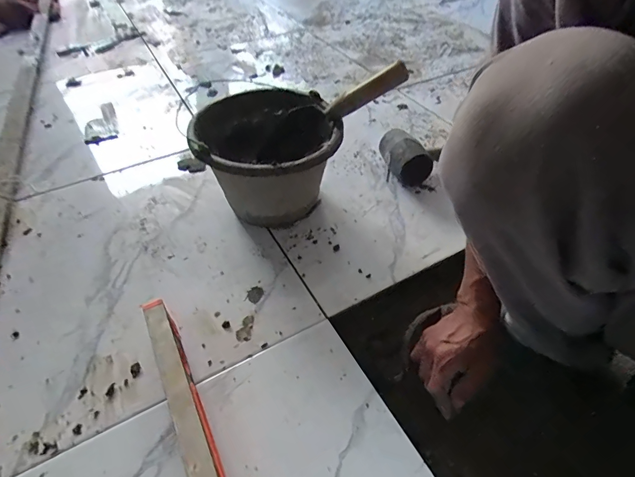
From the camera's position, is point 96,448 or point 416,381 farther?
point 416,381

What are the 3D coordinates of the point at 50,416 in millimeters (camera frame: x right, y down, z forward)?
(-310, 206, 438)

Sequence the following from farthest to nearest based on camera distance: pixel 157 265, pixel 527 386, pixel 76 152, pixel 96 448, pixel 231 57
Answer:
pixel 231 57 → pixel 76 152 → pixel 157 265 → pixel 527 386 → pixel 96 448

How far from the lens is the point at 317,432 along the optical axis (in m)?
0.42

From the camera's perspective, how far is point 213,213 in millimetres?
665

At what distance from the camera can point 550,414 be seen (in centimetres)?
44.7

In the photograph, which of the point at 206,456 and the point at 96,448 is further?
the point at 96,448

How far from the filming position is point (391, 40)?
124.5cm

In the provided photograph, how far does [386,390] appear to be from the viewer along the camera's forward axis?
0.49 metres

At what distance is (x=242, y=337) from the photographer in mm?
508

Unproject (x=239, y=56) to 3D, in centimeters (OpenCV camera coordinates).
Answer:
(-23.9, -56.0, 116.1)

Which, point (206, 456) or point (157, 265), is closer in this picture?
point (206, 456)

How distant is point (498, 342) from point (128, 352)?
0.45 metres

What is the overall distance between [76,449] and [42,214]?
1.471 ft

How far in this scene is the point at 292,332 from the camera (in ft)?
1.67

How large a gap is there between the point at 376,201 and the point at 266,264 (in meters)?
0.24

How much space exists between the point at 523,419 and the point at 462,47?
44.36 inches

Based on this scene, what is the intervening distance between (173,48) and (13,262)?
2.992 feet

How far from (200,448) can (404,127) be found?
761 mm

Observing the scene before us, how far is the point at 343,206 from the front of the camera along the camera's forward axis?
676mm

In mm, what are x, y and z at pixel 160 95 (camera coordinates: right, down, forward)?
(-403, -367, 970)

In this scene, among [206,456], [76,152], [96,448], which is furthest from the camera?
[76,152]

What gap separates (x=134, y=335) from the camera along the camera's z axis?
509mm
